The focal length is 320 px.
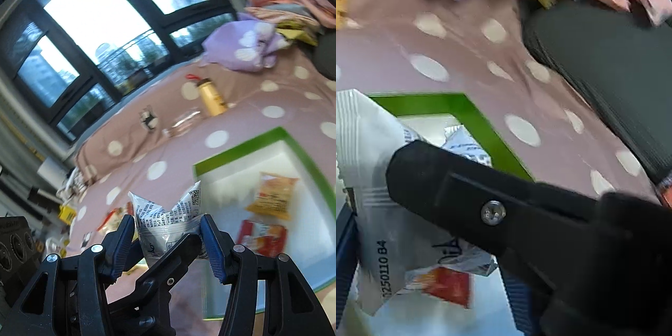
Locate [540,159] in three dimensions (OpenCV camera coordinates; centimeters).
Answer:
(5.7, -1.2, 50.4)

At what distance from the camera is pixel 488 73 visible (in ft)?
2.040

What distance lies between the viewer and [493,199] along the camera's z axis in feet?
0.217

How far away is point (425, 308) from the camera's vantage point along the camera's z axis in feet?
0.810

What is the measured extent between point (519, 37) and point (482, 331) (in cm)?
74.6

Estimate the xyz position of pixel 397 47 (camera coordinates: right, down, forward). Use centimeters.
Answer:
(-18.0, -20.8, 50.8)

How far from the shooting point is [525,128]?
0.550 metres

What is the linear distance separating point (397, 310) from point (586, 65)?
2.344 feet

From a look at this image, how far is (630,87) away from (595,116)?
0.114 m

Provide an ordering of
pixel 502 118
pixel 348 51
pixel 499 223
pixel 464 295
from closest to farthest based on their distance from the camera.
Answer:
pixel 499 223, pixel 464 295, pixel 348 51, pixel 502 118

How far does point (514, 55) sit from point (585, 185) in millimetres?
403

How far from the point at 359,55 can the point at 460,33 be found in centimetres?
31.8

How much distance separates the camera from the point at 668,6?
2.328ft

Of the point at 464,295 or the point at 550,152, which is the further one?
the point at 550,152

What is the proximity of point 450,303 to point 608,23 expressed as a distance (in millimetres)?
774

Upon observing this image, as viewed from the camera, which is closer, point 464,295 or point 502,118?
point 464,295

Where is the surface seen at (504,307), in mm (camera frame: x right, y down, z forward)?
(5, 132, 288)

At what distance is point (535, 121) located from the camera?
0.588m

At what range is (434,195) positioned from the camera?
74 mm

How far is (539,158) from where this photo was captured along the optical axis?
1.663ft

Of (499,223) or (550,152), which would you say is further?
(550,152)

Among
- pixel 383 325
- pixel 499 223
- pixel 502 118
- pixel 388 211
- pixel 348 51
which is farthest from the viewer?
pixel 502 118

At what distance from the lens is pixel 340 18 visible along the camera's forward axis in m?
0.459
